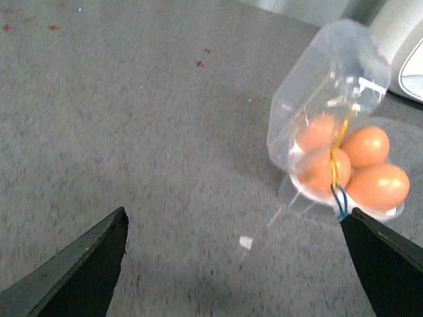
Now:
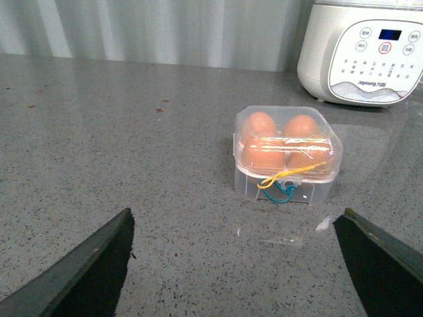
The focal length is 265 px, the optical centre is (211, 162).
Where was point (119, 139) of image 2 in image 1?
[154, 98]
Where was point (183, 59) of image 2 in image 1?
out of view
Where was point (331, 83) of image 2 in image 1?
[403, 73]
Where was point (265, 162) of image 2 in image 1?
[327, 185]
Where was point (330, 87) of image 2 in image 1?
[400, 77]
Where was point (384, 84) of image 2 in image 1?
out of view
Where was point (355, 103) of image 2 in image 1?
[417, 100]
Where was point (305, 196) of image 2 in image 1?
hidden
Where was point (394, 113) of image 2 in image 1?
out of view
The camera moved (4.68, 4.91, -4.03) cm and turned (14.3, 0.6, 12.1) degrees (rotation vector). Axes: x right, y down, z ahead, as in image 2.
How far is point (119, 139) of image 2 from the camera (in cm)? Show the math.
In image 1: (154, 98)
Lens distortion: small
Without the rotation = (154, 98) rotated by (-14.3, -0.6, -12.1) degrees = (147, 178)
Shift in y = 178 - 139 = 39 px
Pixels from centre = 178 - 162 = 16 px
Depth = (focal length · move down - pixels from centre · move ahead) / shift = (265 · 4.91 - 16 · (-4.03)) / 39 = (1301.15 - (-64.48)) / 39 = 1365.63 / 39 = 35.0 cm
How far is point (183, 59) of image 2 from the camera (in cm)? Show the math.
In image 1: out of view, so can't triangulate
Depth ≈ 72.2 cm
